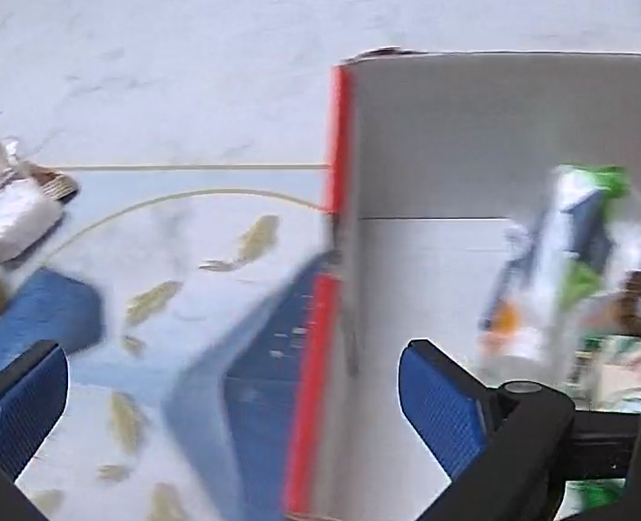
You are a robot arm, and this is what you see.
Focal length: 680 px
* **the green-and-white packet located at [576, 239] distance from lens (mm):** 298
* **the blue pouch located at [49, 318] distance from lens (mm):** 364
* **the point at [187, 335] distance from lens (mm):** 351
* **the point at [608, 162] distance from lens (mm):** 337
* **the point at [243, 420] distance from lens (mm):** 319
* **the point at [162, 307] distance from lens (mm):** 363
